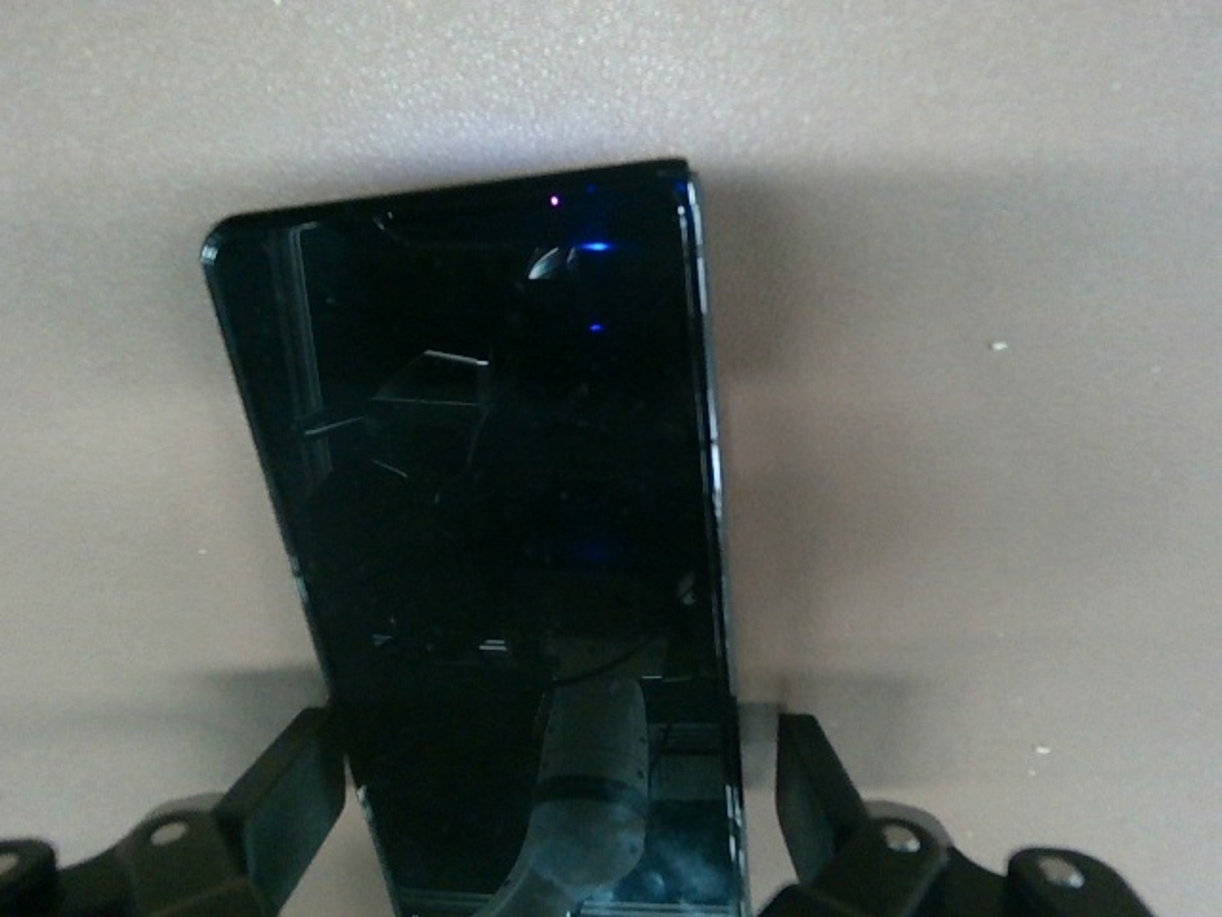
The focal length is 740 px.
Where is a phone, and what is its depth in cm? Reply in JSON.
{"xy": [472, 367], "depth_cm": 10.7}
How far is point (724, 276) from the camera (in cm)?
11.3
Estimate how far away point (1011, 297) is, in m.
0.114
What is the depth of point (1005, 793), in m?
0.152
